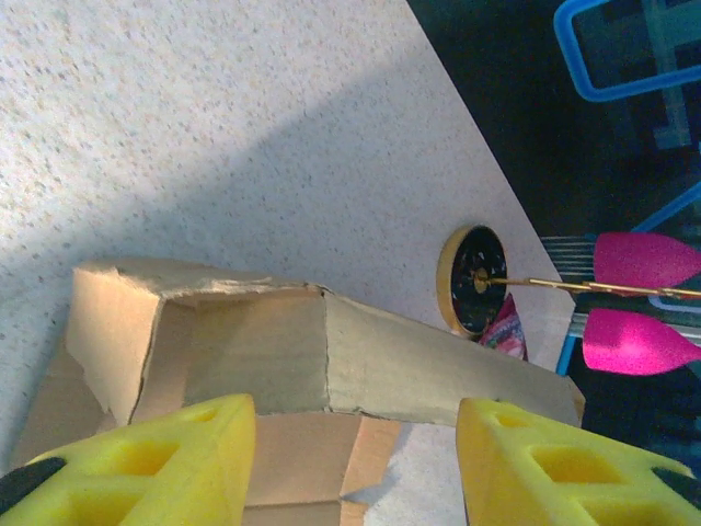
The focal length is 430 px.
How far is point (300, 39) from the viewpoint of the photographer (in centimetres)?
40.8

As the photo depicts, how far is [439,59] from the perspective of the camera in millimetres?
554

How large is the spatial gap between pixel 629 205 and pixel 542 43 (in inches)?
11.26

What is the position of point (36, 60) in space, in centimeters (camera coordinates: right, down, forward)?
(-20.3, -13.0, 27.3)

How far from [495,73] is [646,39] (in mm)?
160

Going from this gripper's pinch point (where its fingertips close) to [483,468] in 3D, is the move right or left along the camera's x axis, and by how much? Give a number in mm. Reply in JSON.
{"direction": "right", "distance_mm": 23}

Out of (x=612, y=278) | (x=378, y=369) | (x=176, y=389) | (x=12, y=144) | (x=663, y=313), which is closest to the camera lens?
(x=378, y=369)

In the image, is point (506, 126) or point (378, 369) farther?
point (506, 126)

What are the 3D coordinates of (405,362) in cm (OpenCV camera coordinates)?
(2.4, 4.4, 18.9)

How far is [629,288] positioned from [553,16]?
1.026 ft

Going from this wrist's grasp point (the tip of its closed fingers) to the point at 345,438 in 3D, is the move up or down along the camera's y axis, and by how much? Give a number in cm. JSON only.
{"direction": "down", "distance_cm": 15.8}

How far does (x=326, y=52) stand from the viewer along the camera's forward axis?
0.43m

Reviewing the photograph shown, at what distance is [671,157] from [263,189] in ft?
1.64

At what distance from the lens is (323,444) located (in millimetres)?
443

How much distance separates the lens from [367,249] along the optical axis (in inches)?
18.86

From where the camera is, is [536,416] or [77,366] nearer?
[536,416]

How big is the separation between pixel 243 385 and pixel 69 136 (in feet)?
0.79

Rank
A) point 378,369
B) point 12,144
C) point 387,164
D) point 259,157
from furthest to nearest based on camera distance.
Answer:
point 387,164 → point 259,157 → point 12,144 → point 378,369

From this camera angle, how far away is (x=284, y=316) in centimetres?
16.0

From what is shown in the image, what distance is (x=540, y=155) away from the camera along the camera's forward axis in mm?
613

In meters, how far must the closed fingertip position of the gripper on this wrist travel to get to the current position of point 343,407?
0.06

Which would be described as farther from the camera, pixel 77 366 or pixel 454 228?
pixel 454 228

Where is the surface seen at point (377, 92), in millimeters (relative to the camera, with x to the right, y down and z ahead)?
(30, -191, 480)

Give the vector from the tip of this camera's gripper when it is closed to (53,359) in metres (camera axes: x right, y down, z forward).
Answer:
(-0.200, 0.031, 0.189)

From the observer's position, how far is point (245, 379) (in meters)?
0.15

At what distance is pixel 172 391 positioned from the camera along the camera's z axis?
1.096ft

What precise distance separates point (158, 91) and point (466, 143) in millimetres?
417
